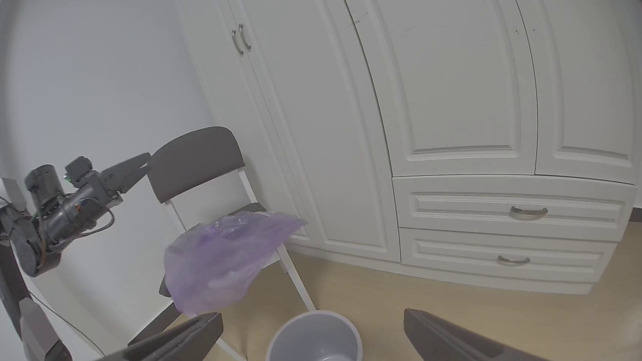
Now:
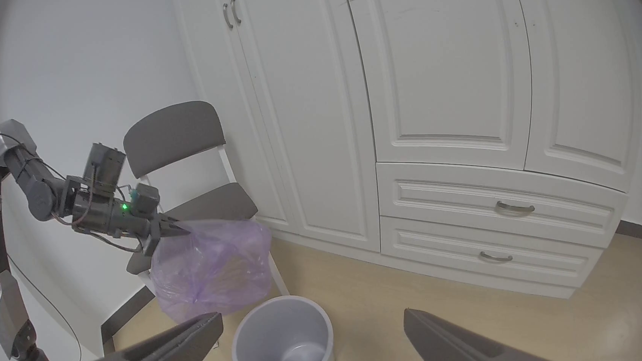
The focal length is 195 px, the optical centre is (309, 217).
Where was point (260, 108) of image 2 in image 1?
[276, 130]
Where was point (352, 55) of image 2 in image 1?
[363, 76]
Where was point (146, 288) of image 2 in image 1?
[173, 305]
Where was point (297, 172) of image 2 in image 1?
[316, 189]
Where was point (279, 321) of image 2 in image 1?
[308, 334]
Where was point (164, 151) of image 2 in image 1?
[186, 177]
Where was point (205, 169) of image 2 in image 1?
[227, 191]
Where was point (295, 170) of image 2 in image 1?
[314, 188]
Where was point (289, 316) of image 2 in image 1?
[318, 330]
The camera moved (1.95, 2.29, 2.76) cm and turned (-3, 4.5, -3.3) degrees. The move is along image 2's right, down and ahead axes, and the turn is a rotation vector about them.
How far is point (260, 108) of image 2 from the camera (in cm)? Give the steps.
Match in image 1: (276, 130)
Lens distortion: too large to triangulate
Estimated depth ≈ 64.8 cm
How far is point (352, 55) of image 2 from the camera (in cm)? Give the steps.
Match in image 1: (363, 76)
Lens distortion: too large to triangulate
Estimated depth ≈ 39.6 cm
